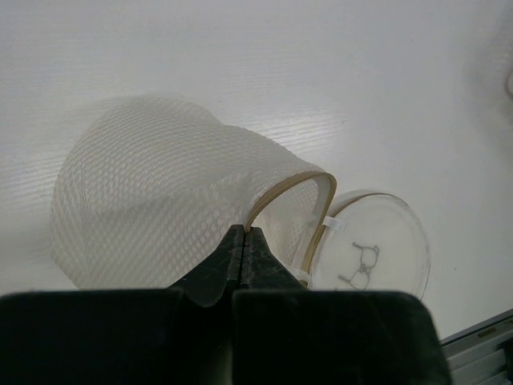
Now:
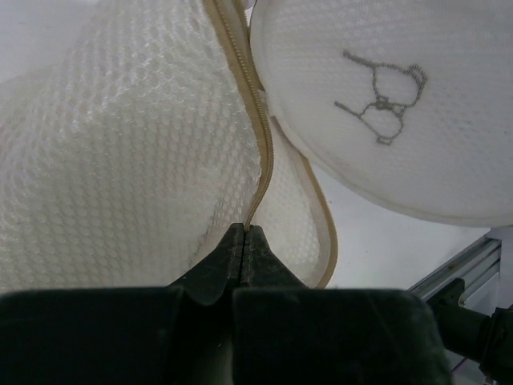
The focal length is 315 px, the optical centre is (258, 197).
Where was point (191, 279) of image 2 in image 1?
on the gripper
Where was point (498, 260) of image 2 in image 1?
out of view
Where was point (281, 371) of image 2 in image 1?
on the gripper
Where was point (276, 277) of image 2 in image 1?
on the gripper
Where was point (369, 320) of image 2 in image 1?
on the gripper
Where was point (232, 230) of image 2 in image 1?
on the gripper
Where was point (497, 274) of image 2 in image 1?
out of view
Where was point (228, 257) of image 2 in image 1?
on the gripper
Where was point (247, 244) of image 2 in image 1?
on the gripper
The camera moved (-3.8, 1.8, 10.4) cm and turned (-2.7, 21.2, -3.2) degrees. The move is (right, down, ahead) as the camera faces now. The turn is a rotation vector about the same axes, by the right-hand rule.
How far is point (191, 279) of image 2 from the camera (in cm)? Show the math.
Same point in image 1: it moves with the camera, so can't triangulate
Depth by eye ≈ 8.3 cm
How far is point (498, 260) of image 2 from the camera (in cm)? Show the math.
Same point in image 1: out of view, so can't triangulate
Depth by eye ≈ 64.0 cm
